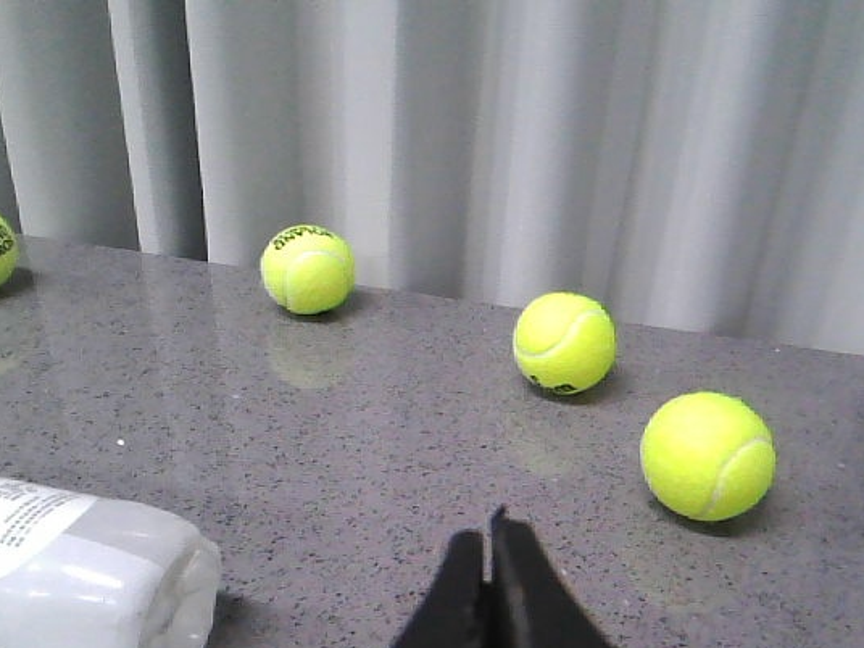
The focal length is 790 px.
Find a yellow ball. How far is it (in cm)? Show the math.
Pixel: (706, 447)
Edge pixels: (640, 456), (774, 456)
Span in the image = 774 - 640 = 134 px
Real span: about 6.5 cm
Depth = focal length * real span / span in the image = 790 * 6.5 / 134 = 38.3 cm
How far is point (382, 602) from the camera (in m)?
0.355
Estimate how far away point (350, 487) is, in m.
0.425
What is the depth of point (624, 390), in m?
0.542
